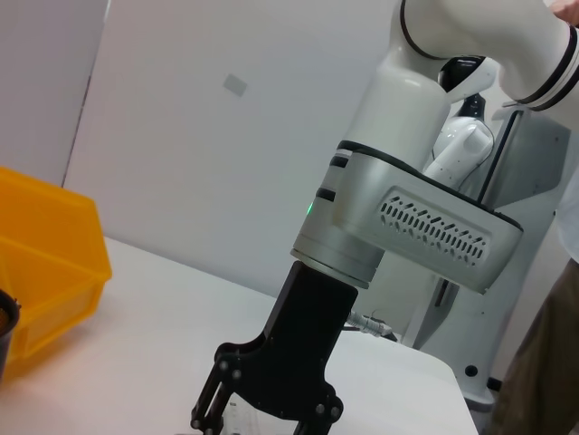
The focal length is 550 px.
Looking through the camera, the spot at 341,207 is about 330 mm away.
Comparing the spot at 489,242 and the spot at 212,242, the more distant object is the spot at 212,242.
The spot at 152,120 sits 775 mm from the camera.
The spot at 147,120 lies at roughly 776 mm from the camera.
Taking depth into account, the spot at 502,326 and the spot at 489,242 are 1788 mm apart.
